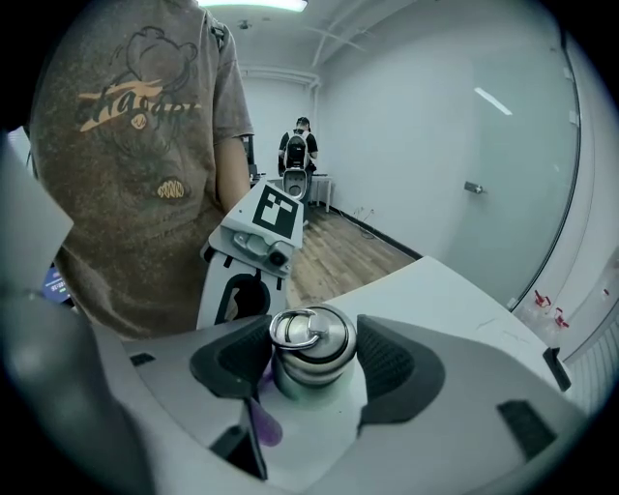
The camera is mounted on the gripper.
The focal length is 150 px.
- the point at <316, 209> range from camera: 3.417 metres
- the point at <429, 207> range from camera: 1.348 metres
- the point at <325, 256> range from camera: 1.766 metres
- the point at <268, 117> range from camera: 2.355 metres
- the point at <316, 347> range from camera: 0.074 metres
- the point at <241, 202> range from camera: 0.139 metres
